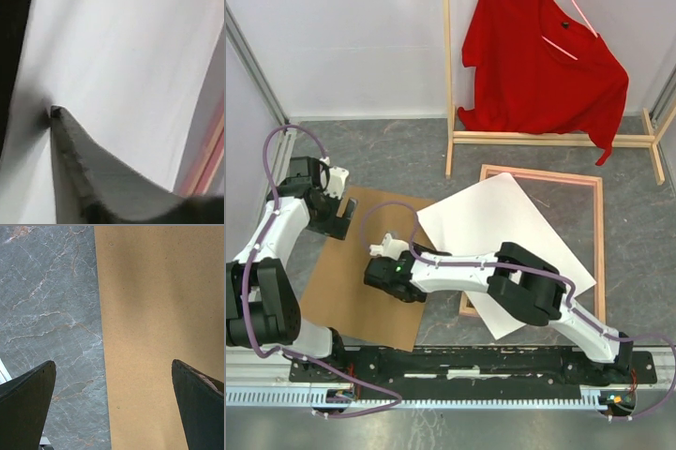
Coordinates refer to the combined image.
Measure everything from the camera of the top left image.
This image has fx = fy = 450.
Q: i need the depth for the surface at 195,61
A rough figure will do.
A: 36 cm
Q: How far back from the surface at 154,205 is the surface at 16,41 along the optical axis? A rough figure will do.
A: 9 cm
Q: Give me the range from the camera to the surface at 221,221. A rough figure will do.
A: 4 cm
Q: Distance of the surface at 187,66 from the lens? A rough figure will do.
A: 35 cm
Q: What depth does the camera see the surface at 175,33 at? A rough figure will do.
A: 30 cm
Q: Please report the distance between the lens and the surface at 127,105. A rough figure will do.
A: 26 cm
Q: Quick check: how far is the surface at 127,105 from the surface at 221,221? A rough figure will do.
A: 23 cm
